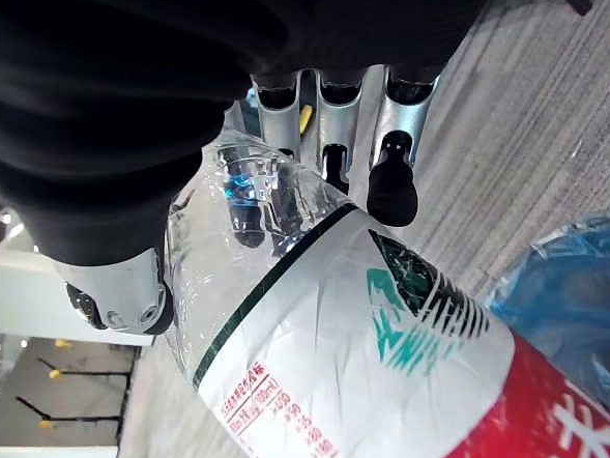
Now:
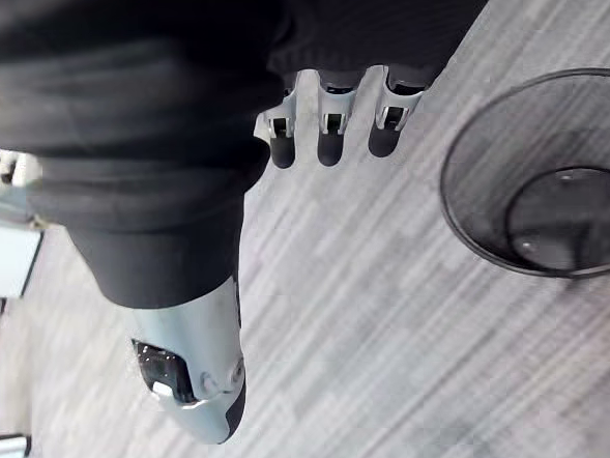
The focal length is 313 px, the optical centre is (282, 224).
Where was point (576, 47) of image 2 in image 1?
out of view
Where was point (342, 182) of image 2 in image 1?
hidden
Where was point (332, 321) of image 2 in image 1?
hidden
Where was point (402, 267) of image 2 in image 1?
hidden
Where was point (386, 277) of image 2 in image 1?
hidden
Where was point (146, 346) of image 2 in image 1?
on the gripper
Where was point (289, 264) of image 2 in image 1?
hidden
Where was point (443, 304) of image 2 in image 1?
hidden
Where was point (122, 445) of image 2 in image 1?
out of view
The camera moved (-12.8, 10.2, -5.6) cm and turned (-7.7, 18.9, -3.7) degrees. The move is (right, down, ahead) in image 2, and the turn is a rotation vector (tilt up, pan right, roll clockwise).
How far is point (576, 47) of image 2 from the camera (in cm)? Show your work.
In image 1: out of view, so can't triangulate
Estimated depth ≈ 51.7 cm
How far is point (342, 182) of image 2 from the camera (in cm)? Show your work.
In image 1: hidden, so can't triangulate
Estimated depth ≈ 81.0 cm
